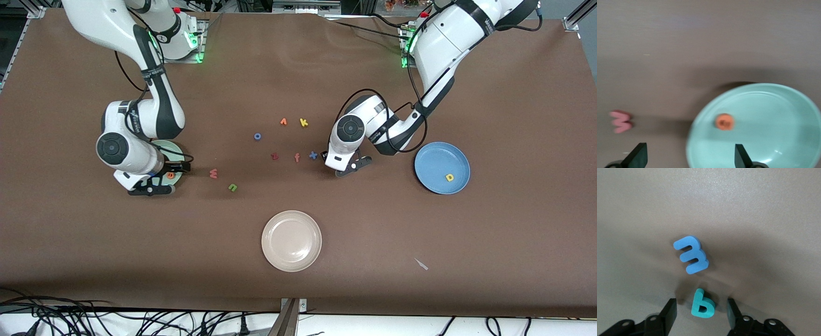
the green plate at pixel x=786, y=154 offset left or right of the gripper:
Right by 0.150 m
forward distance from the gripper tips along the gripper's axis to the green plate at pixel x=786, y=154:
0.073 m
